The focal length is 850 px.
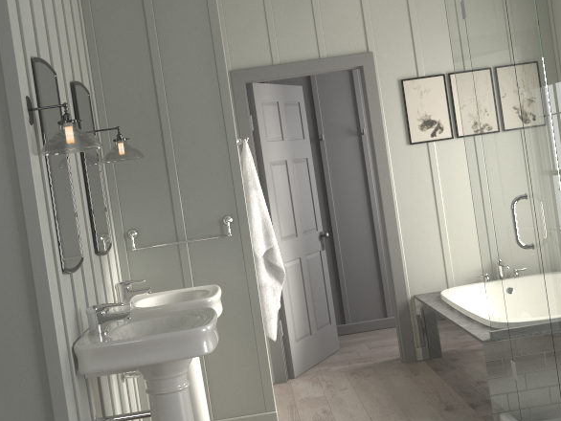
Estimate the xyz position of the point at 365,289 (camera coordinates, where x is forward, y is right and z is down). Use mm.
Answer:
(7273, 726, 676)

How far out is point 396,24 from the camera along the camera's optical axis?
5.90 metres

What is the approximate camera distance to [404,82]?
19.3ft

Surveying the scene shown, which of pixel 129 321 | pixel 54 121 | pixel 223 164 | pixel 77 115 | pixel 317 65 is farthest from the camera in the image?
pixel 317 65

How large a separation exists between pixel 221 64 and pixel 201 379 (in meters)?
1.76

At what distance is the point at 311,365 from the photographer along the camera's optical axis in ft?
20.5

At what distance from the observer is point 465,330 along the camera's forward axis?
181 inches

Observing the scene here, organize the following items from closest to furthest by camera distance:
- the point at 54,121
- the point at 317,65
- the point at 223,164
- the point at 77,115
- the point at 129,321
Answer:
the point at 54,121
the point at 129,321
the point at 77,115
the point at 223,164
the point at 317,65

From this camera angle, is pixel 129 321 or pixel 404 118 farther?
pixel 404 118

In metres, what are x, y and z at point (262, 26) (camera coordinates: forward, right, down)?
(5.85, -0.12, -1.28)

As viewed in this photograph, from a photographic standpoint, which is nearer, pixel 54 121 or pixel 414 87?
pixel 54 121

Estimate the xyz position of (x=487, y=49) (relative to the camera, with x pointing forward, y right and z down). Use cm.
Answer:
(366, 90, -70)

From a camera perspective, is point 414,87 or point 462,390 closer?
point 462,390

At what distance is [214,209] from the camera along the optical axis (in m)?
4.86

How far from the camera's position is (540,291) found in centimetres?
346

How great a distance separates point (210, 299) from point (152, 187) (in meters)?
1.01

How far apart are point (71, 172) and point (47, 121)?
0.41 m

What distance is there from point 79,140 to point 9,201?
0.33 meters

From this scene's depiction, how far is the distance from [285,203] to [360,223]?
4.21ft

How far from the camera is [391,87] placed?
19.4 ft

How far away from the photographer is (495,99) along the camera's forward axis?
12.0 feet

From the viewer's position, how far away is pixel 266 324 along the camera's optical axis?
5.00m

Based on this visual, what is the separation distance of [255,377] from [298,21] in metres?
2.49
